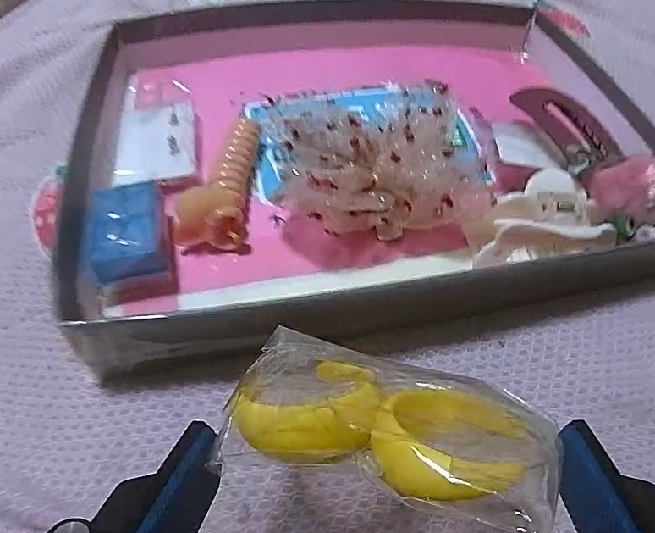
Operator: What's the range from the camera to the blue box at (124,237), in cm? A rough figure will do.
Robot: 20 cm
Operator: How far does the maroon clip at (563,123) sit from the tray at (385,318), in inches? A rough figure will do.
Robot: 6 in
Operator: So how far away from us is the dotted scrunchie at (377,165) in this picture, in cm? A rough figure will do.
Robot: 23 cm
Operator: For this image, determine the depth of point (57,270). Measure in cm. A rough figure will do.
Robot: 17 cm
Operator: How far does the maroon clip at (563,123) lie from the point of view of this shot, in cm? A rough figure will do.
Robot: 25 cm
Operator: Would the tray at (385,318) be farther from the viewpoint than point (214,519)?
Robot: yes
